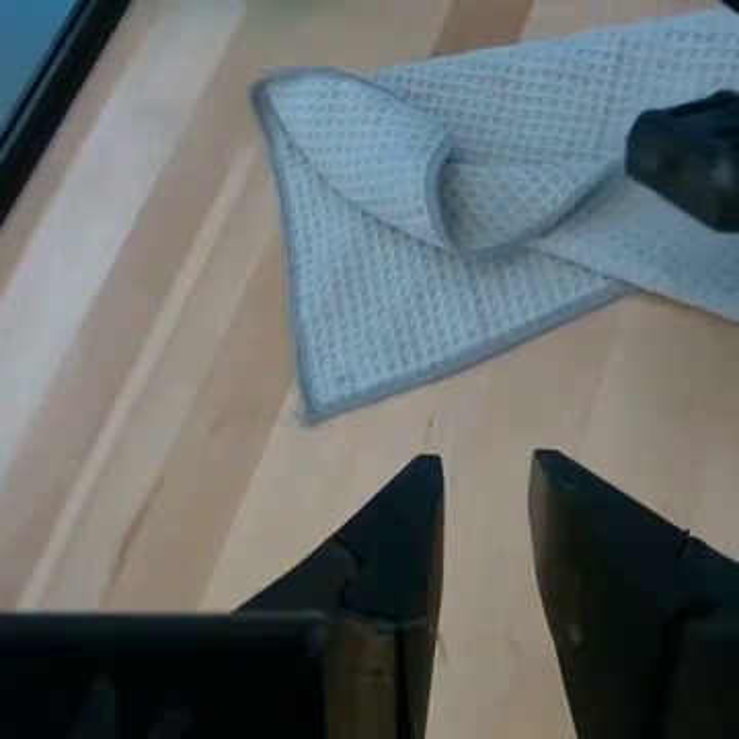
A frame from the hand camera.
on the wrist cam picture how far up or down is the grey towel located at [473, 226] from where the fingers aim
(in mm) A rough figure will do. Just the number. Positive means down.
-14
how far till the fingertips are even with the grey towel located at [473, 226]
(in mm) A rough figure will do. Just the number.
232
